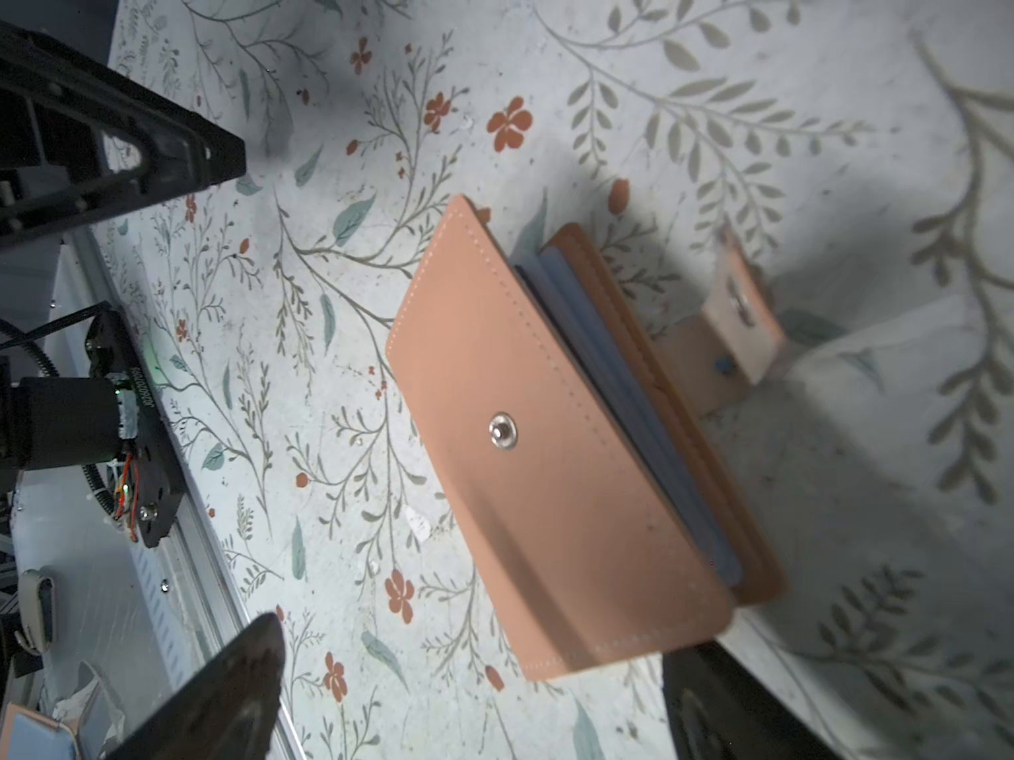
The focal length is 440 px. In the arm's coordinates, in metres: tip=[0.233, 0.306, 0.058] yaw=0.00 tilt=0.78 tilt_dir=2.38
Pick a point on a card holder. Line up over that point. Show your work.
Card holder: at (579, 504)
Spot straight below the gripper: (526, 609)
Offset right in the image ≈ 0.018 m
Offset up in the image ≈ 0.028 m
Image right, in the arm's axes = (cos(yaw), sin(yaw)) = (cos(0.00), sin(0.00)) = (1.000, 0.000)
Image up, in the arm's axes = (-sin(yaw), cos(yaw)) = (0.000, 1.000)
Move = offset right × image right + offset up × image up = 0.018 × (1.000, 0.000) + 0.028 × (0.000, 1.000) = (0.018, 0.028) m
Goal = tip + move = (0.233, 0.306) + (0.018, 0.028) = (0.251, 0.334) m
Distance to move = √(0.018² + 0.028²) = 0.033 m
Lined up to begin with (within 0.02 m)? 0.033 ≥ 0.02, so no
